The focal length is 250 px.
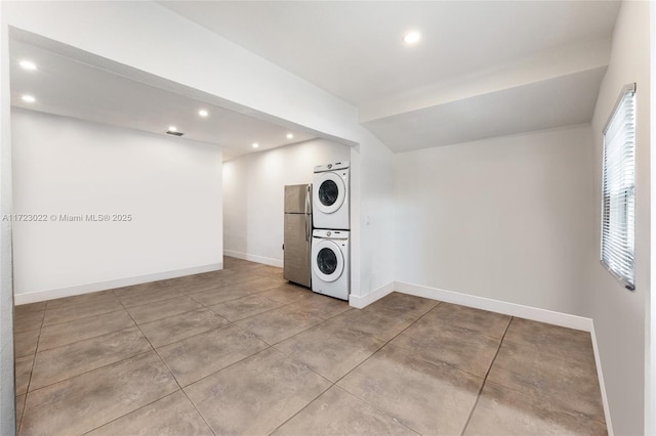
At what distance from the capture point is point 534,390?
1873 mm

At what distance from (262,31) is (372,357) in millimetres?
2887

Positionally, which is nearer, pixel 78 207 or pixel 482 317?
pixel 482 317

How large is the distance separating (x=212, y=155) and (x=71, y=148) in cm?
216

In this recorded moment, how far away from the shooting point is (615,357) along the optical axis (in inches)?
59.3

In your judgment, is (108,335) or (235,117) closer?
(108,335)

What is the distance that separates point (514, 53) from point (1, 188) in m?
3.52

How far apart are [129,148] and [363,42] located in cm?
442

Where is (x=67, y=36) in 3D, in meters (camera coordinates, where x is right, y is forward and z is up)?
(-1.39, 1.34, 0.97)

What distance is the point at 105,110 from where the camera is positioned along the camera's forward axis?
346 cm

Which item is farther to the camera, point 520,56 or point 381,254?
point 381,254

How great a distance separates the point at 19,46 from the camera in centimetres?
206

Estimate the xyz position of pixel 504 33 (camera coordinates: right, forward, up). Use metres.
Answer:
(1.35, 1.91, 1.41)

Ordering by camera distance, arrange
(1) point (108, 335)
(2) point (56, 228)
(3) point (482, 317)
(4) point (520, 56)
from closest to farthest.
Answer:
1. (4) point (520, 56)
2. (1) point (108, 335)
3. (3) point (482, 317)
4. (2) point (56, 228)

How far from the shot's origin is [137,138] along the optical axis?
176 inches

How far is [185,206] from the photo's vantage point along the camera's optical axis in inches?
199

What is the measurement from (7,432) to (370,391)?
1.97 metres

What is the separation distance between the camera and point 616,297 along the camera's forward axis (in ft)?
5.10

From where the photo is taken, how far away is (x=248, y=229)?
255 inches

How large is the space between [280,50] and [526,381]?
339 cm

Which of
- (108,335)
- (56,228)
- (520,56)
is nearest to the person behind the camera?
(520,56)

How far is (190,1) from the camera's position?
166 cm

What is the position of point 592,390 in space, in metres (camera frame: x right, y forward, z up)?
(1.97, 1.87, -1.29)
